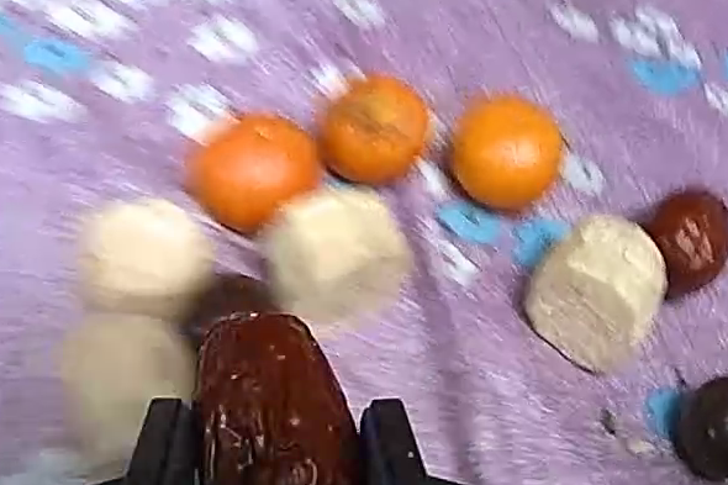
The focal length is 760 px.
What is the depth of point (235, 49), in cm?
25.6
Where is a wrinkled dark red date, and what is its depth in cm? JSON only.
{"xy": [278, 465], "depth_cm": 10.7}
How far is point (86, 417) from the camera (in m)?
0.141
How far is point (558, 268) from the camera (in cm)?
18.8
